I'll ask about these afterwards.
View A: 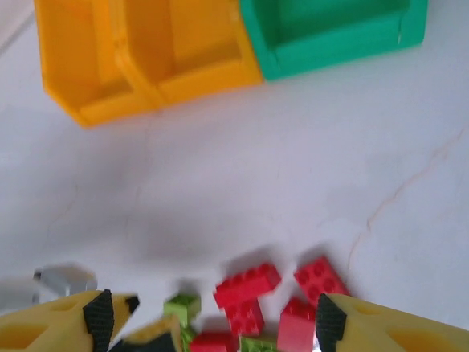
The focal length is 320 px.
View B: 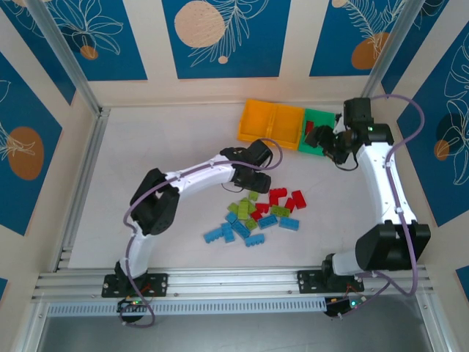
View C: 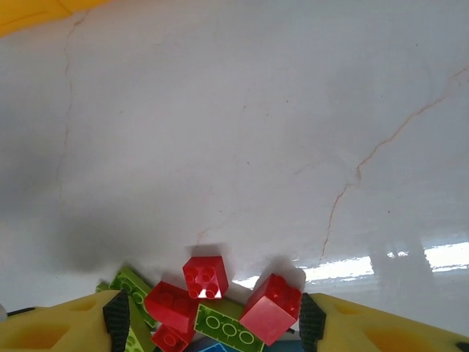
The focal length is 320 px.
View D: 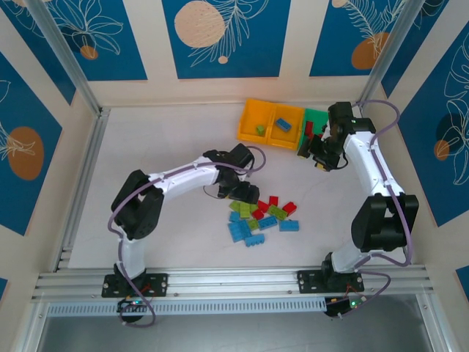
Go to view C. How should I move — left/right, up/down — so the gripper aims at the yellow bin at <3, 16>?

Left 16.8 cm and up 8.6 cm

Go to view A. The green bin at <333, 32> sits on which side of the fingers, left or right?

Right

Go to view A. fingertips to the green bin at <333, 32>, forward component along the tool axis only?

20.3 cm

